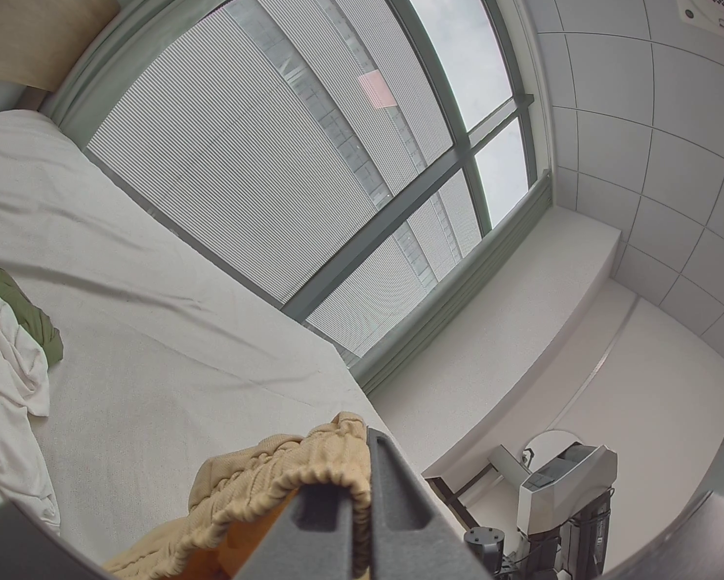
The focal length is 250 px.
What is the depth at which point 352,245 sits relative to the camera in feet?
5.030

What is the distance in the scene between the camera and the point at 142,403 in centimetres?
29.0

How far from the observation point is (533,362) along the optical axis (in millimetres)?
1689

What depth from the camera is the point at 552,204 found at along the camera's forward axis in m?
2.299

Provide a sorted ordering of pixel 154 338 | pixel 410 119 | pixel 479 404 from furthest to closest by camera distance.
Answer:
pixel 479 404 → pixel 410 119 → pixel 154 338

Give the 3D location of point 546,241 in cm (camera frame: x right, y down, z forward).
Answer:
(180.4, -48.8, 213.7)

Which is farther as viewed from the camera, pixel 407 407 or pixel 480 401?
pixel 407 407

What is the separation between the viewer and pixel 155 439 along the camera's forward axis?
0.264 meters

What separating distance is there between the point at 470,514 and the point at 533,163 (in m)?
3.427

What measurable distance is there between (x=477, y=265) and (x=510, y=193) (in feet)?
2.942

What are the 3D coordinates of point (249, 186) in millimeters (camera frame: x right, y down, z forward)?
(-532, -497, 1100)

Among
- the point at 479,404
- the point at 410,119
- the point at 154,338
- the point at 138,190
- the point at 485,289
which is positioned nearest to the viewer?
the point at 154,338

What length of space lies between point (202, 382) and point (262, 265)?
967mm

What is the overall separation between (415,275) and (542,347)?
1171mm

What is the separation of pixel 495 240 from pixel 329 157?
153.0 cm

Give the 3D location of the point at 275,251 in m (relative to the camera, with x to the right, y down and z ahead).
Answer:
(-0.469, -0.213, 1.337)

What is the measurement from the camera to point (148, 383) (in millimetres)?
328

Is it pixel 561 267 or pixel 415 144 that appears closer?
pixel 415 144

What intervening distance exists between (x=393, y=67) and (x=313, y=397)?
1.680 m

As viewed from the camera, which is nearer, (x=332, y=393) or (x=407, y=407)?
(x=332, y=393)

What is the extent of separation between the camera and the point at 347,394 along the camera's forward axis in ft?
3.698

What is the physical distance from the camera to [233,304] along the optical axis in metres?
0.885

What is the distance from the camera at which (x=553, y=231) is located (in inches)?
84.96
